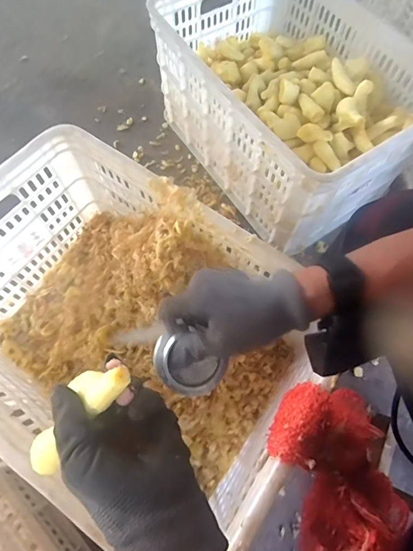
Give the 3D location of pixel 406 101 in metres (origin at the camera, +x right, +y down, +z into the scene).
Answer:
(0.401, -0.350, 0.695)

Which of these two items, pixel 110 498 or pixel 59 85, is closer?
pixel 110 498

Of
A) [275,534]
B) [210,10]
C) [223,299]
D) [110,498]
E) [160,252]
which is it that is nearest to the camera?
[110,498]

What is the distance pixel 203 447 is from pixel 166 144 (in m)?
0.671

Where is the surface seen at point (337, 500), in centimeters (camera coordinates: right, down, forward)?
(13.7, 23.3, 39.8)

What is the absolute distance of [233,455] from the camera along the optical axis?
62.1cm

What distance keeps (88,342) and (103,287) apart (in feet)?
0.313

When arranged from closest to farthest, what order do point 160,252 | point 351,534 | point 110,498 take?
1. point 110,498
2. point 351,534
3. point 160,252

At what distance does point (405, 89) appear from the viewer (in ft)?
2.282

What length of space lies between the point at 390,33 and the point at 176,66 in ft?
1.391

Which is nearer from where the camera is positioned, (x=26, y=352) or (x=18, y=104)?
(x=26, y=352)

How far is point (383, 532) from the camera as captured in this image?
0.383 meters

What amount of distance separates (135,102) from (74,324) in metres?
0.619

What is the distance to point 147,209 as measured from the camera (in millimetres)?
603

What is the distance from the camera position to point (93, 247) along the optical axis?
2.359ft

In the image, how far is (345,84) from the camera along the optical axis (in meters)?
0.667

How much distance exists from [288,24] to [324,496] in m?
0.958

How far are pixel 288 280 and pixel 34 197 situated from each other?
472mm

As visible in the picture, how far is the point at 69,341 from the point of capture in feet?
2.155

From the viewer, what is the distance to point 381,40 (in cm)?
68.7

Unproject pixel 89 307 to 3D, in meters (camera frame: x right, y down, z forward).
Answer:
(-0.206, 0.054, 0.653)

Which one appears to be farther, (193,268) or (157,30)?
(157,30)

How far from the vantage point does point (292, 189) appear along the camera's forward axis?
1.896ft
